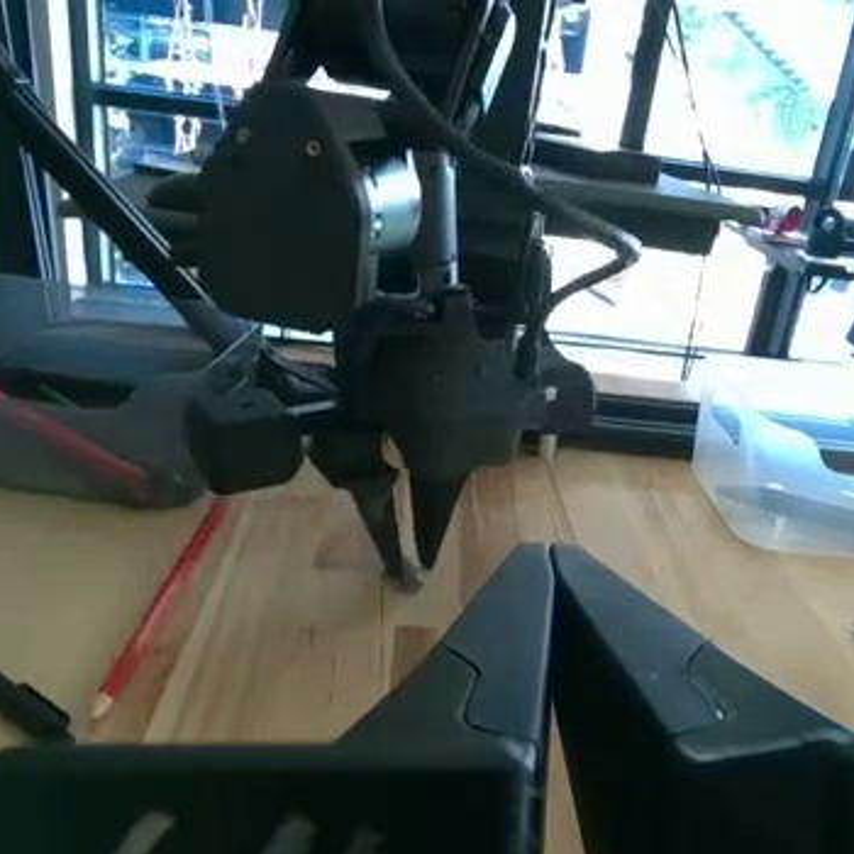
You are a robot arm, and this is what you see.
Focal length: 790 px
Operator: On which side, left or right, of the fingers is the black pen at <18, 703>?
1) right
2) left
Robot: 2)
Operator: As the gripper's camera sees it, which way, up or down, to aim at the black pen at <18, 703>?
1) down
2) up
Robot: 1)
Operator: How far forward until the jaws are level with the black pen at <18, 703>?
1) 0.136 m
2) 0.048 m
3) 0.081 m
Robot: 1)
